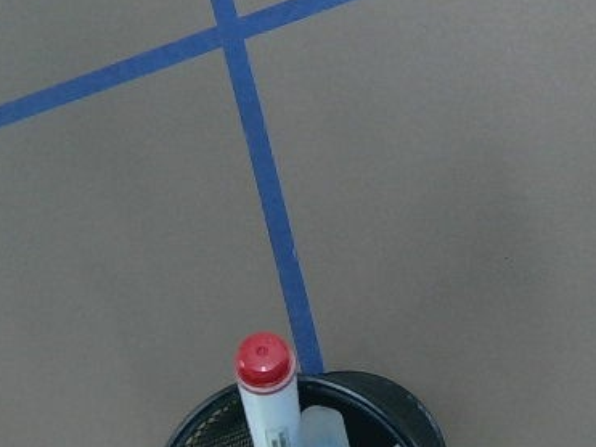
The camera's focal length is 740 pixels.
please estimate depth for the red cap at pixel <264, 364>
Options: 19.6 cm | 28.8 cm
19.6 cm
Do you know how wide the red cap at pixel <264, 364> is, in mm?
15 mm
